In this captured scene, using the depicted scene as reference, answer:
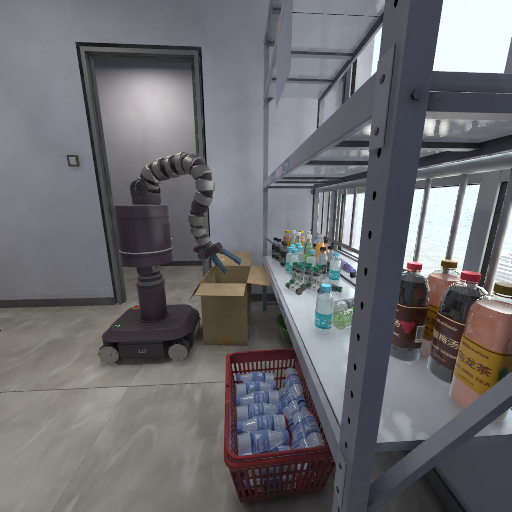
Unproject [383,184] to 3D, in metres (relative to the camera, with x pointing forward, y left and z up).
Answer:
(0.270, -0.150, 0.084)

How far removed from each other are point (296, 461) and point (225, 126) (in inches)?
80.38

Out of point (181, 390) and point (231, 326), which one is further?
point (231, 326)

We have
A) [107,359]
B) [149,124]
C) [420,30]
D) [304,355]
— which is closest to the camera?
[420,30]

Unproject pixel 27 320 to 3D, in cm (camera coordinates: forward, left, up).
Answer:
(183.5, 183.1, -51.7)

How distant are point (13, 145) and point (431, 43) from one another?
2655 millimetres

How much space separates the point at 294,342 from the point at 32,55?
2619mm

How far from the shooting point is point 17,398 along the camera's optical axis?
110.4 centimetres

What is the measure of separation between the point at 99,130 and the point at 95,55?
511 mm

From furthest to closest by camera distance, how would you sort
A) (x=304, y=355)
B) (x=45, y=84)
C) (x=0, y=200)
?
(x=0, y=200), (x=45, y=84), (x=304, y=355)

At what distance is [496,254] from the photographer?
1.865ft

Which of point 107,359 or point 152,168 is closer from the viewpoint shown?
point 152,168

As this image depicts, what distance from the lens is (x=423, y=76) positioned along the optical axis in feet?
0.785

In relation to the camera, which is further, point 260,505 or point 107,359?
point 107,359

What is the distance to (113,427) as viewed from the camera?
96.2 cm

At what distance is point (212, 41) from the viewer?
1.703m

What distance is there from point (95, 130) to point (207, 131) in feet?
2.833

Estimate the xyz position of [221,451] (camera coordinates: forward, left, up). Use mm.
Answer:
(869, 131, -741)

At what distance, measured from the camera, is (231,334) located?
4.894 feet

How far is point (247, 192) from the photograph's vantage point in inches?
77.31

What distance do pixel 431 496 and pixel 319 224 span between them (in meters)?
1.698

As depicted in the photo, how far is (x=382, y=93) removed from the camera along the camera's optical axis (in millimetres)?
264

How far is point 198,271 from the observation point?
3.135 metres
